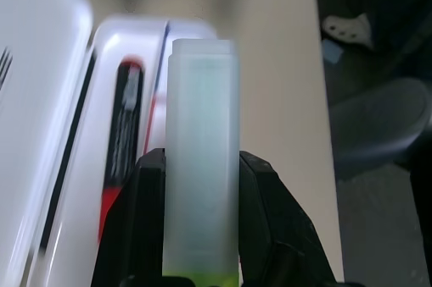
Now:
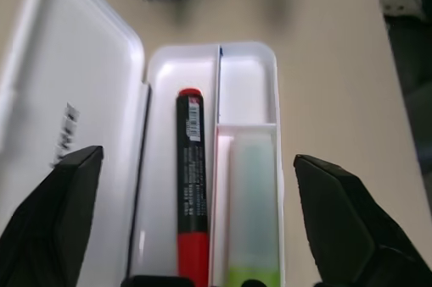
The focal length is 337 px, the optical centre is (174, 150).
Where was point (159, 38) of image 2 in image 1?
[110, 10]
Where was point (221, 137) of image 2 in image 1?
[157, 108]
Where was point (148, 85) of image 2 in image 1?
[92, 49]
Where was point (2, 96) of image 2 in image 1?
out of view
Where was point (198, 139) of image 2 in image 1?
[133, 105]
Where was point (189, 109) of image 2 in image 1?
[129, 77]
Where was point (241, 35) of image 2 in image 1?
[189, 18]
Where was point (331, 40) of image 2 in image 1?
[270, 32]
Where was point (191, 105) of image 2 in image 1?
[131, 73]
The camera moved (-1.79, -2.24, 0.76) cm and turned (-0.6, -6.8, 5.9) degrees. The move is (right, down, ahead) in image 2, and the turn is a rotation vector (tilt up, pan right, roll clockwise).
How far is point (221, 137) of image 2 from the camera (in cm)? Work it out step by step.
In image 1: (157, 108)
Lens distortion: small
With the camera's turn undone = (157, 108) rotated by (0.6, 6.8, -5.9) degrees = (193, 104)
Disparity in y = 104 - 137 = -33 px
Pixels from centre = 104 - 150 = -46 px
Depth = (focal length · move down - pixels from centre · move ahead) / disparity = (337 · (-2.24) - (-46) · 0.76) / (-33) = (-754.88 - (-34.96)) / (-33) = -719.92 / (-33) = 21.8 cm
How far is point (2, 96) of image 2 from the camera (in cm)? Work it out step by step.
In image 1: out of view, so can't triangulate
Depth by eye ≈ 14.0 cm
